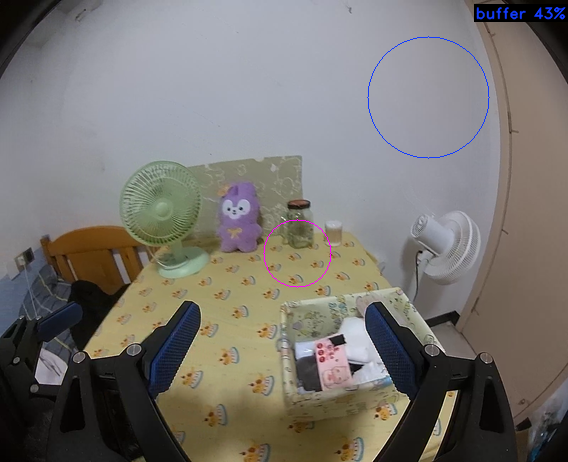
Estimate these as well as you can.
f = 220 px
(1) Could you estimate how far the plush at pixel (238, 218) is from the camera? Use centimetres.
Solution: about 65.8 centimetres
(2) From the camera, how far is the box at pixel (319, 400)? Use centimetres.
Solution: about 17.2 centimetres
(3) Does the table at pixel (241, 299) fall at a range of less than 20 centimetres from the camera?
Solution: no
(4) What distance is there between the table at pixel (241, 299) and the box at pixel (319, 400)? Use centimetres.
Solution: about 33.3 centimetres
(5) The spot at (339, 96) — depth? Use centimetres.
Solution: about 59.7 centimetres
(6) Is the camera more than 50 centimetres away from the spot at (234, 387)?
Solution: no
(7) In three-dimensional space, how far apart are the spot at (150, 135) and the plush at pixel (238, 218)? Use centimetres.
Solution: about 46.5 centimetres
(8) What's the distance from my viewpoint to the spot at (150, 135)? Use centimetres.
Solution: about 61.0 centimetres
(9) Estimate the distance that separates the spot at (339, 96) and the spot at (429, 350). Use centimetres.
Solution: about 76.7 centimetres
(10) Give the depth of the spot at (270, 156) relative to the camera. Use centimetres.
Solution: about 68.0 centimetres
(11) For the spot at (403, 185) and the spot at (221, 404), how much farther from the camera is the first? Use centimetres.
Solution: about 48.4 centimetres
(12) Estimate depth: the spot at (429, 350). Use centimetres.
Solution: about 6.6 centimetres
